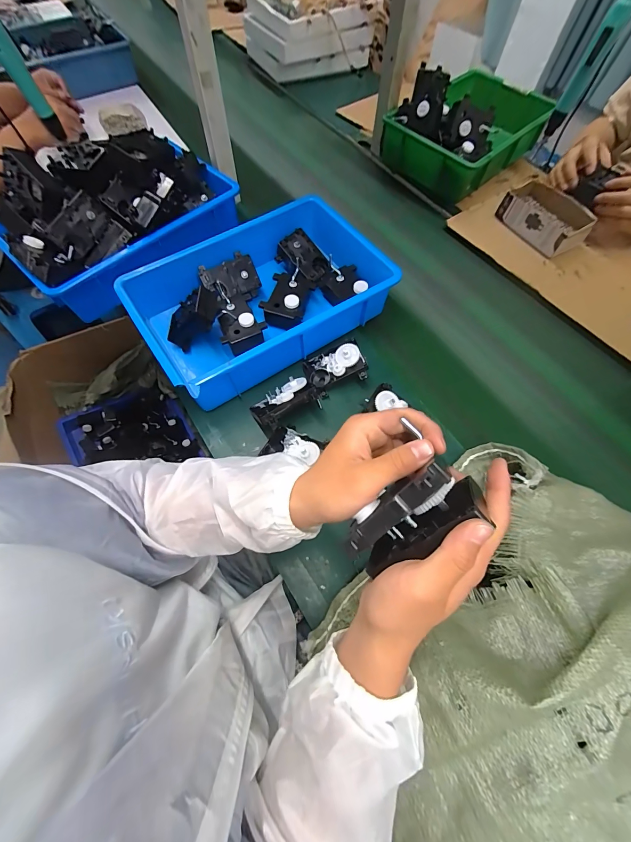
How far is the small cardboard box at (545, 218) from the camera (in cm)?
72.3
